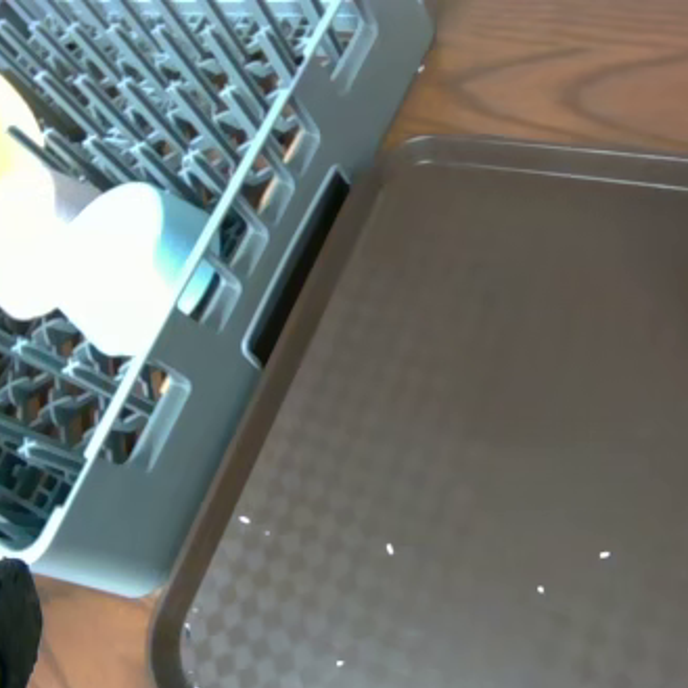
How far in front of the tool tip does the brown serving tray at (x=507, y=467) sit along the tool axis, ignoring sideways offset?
About 25.2 cm.
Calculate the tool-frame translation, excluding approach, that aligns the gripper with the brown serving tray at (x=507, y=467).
7.8 cm right and 13.4 cm down.
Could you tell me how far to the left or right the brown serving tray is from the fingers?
7.8 cm right.
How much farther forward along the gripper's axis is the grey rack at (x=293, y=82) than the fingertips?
About 38.8 cm.
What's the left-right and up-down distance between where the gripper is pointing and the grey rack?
4.7 cm left and 6.1 cm up.
